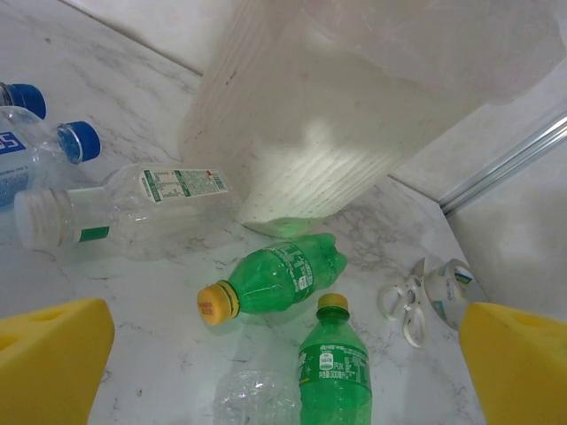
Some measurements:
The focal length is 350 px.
the green bottle at (282, 274) broader than 0.1 m
a: No
b: Yes
Answer: a
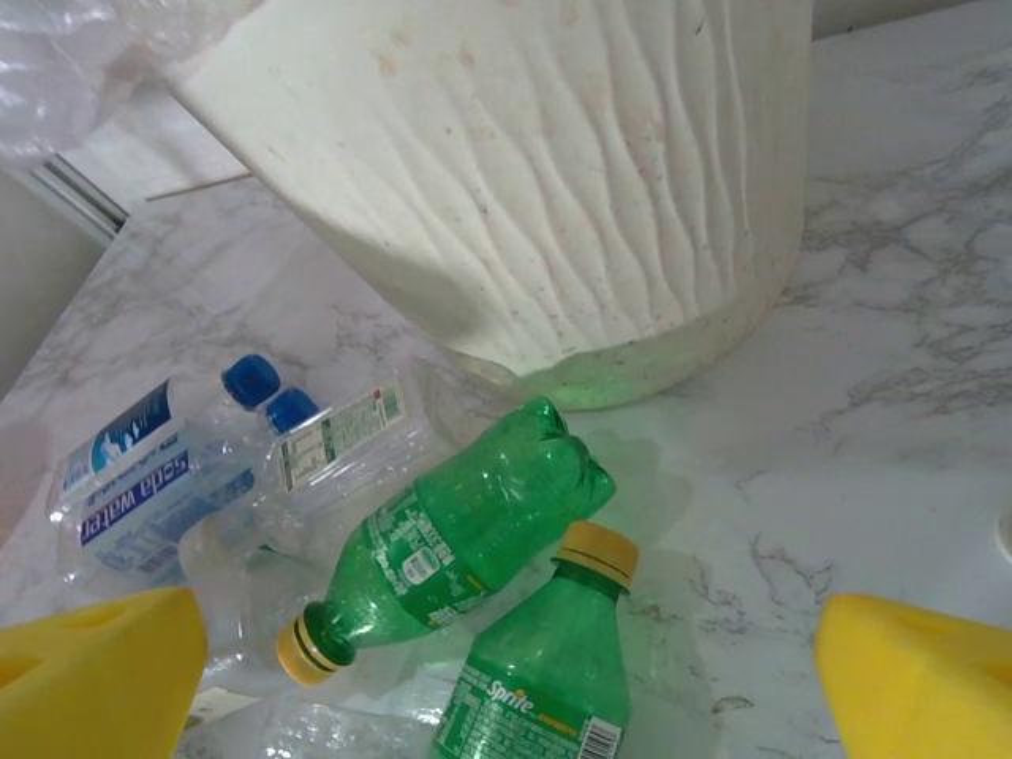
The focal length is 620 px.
the Sprite bottle at (454, 536) broader than 0.03 m
a: Yes
b: No
Answer: a
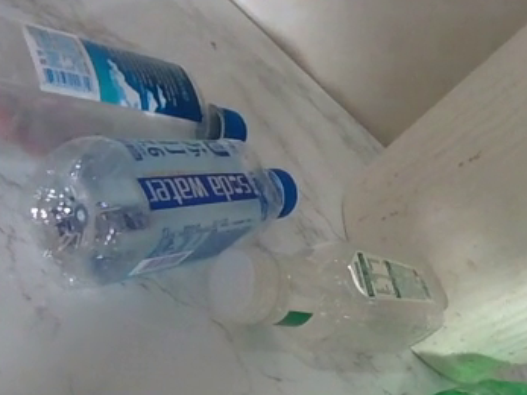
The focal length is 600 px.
the blue-capped bottle at (122, 210) broader than 0.1 m
a: No
b: Yes
Answer: a
